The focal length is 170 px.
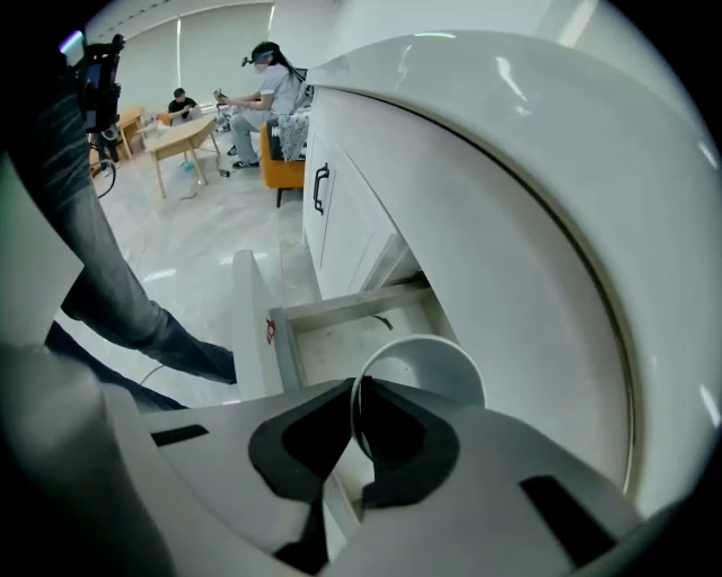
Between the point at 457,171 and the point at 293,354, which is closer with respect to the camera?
the point at 457,171

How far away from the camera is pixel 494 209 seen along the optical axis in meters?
0.068

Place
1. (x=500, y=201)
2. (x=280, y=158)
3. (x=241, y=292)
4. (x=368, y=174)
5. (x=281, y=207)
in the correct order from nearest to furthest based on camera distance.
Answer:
(x=500, y=201) < (x=241, y=292) < (x=368, y=174) < (x=280, y=158) < (x=281, y=207)

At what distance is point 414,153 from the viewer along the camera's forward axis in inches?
4.20

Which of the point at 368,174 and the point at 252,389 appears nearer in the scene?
the point at 252,389

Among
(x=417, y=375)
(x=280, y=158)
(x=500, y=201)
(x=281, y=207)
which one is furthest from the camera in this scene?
(x=281, y=207)

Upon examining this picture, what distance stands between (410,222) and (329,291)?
1.290ft

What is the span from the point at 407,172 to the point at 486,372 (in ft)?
0.549

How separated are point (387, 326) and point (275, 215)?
1091 millimetres

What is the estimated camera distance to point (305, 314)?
0.169 m

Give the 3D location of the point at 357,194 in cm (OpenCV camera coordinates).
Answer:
(-0.6, -14.1, 21.8)

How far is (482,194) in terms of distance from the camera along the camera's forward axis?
0.072 meters

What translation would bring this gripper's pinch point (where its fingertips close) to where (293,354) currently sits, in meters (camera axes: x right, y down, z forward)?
(-0.051, -0.001, 0.030)

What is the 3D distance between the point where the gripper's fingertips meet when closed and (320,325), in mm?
111

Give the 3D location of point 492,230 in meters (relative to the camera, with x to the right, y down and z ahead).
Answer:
(0.069, -0.034, 0.072)

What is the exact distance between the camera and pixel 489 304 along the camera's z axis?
0.271 ft

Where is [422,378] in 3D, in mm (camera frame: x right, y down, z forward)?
(50, 69, 126)

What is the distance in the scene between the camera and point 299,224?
3.227 feet

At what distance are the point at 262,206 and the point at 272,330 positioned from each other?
1.217 m

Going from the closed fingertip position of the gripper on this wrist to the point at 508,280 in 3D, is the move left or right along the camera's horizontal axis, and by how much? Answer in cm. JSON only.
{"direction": "right", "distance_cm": 8.2}

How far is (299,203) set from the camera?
1066 millimetres

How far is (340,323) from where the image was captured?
0.755ft

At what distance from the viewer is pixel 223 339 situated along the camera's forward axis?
61.6 centimetres

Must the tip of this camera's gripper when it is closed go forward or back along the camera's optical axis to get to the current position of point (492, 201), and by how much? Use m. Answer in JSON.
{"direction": "back", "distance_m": 0.039}

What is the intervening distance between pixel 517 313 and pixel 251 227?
3.916 ft

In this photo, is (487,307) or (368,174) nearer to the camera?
(487,307)
